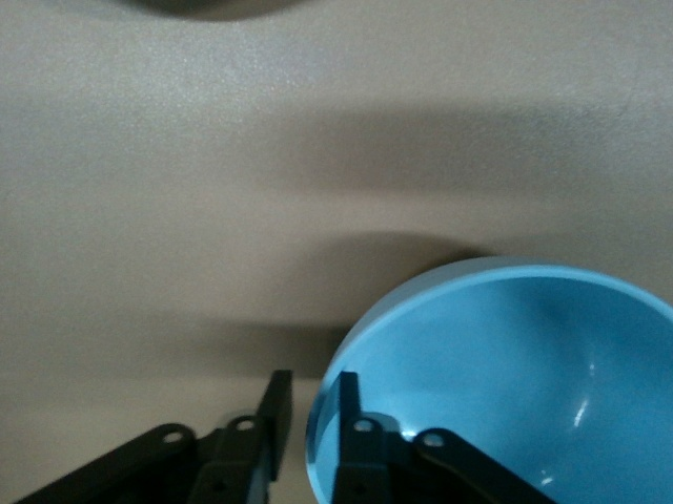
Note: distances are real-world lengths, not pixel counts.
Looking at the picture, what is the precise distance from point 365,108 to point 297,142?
2.9 centimetres

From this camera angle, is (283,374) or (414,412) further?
(414,412)

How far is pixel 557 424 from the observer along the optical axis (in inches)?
6.74

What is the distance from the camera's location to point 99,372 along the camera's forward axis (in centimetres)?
19.2

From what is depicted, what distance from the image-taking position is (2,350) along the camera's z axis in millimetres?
189

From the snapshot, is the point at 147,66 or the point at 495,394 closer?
the point at 147,66

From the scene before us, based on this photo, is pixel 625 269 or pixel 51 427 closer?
pixel 625 269

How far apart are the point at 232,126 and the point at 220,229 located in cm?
4.1

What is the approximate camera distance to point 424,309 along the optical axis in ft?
0.544

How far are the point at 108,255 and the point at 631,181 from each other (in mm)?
216

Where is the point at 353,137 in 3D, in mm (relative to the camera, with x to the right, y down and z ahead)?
(5, -46, 155)

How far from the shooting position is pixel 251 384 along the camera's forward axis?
19.2cm

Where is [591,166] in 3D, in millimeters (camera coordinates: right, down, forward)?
(98, -35, 157)

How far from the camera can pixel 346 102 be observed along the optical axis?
5.96 inches

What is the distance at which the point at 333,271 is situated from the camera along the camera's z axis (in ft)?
0.568

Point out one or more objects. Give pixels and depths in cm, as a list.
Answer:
- blue bowl [505,368]: 17.4 cm

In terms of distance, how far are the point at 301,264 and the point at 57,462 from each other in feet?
0.561

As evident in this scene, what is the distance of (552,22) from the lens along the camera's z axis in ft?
0.465
